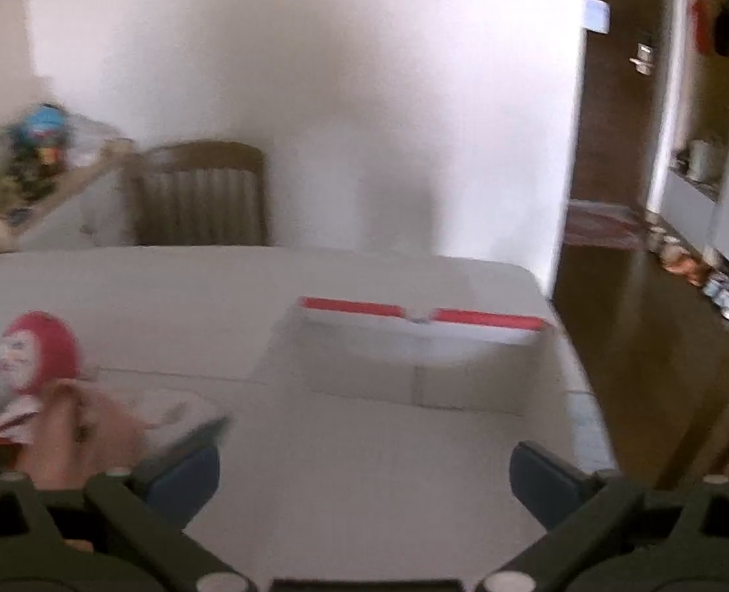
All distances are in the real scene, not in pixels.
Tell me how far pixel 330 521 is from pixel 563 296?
1.94 m

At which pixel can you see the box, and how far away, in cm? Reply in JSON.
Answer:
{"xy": [425, 402], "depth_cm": 44.0}

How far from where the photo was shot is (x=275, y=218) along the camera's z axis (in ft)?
4.67

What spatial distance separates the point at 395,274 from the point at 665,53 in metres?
2.77

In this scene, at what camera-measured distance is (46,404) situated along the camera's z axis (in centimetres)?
35.4

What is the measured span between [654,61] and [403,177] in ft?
7.33

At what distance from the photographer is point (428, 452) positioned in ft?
1.30

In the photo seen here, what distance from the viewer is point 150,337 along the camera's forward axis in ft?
1.80

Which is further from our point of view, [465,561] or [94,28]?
[94,28]

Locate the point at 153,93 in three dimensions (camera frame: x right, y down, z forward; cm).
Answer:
(-61.0, -59.9, 123.9)

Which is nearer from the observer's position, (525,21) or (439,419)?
(439,419)

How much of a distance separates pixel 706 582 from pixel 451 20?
130.8 cm

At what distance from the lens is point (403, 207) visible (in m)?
1.39

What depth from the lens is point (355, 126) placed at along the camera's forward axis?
127.3 cm

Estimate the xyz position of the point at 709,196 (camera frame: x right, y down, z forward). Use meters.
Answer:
(1.827, -0.568, 2.089)

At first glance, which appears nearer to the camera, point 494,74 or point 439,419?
point 439,419

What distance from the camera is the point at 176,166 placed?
127.3cm

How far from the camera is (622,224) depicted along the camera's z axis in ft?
8.73
